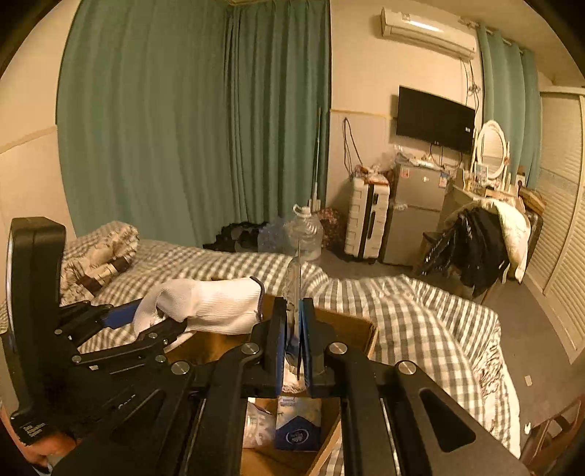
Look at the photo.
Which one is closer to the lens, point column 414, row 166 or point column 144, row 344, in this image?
point column 144, row 344
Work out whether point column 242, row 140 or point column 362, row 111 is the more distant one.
point column 242, row 140
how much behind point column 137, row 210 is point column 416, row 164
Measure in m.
0.34 metres
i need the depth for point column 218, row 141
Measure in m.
1.75 metres
